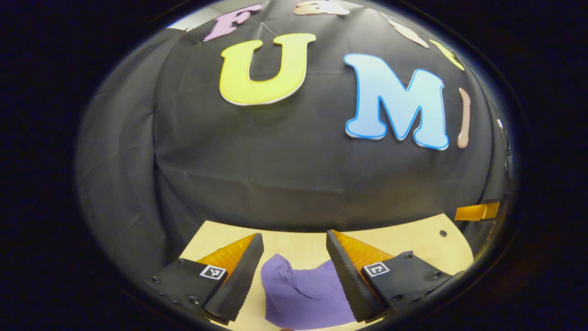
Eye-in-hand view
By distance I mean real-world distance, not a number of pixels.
- Measure pixel (277, 222) to pixel (244, 69), straight line.
- approximately 68 centimetres
- the depth at pixel (194, 250)?
- approximately 34 centimetres
- Say the depth of pixel (277, 222).
- approximately 54 centimetres
- Say how far pixel (194, 250) is from pixel (294, 82).
- approximately 72 centimetres
- Calculate the distance from pixel (285, 63) to pixel (302, 125).
- approximately 27 centimetres
- Is pixel (302, 125) less than 30 centimetres out from the lens?
- no
- how far away is pixel (244, 69) from the camera in this shot
- approximately 40 centimetres
